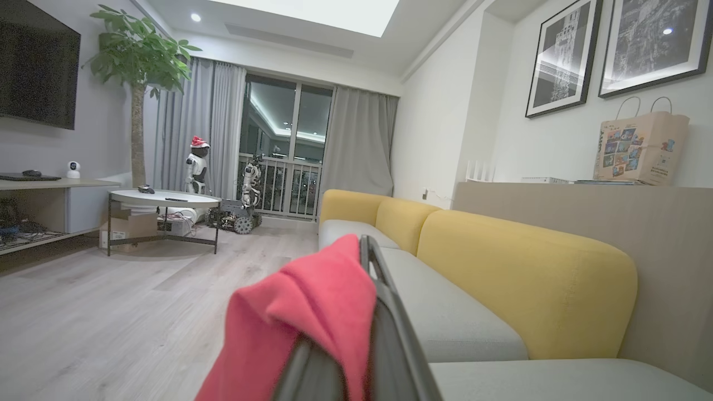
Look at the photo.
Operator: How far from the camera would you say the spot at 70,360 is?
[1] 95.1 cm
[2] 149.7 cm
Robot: [1] 95.1 cm
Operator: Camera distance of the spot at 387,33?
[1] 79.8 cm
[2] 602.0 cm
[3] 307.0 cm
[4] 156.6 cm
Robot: [3] 307.0 cm
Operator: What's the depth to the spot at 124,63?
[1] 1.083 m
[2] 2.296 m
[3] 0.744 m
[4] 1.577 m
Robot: [2] 2.296 m
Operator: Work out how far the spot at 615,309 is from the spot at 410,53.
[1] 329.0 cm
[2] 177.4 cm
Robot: [1] 329.0 cm
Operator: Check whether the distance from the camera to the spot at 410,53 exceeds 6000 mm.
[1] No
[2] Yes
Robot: [1] No
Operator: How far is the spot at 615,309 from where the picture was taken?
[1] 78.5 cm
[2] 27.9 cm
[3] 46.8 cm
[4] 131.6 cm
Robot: [1] 78.5 cm
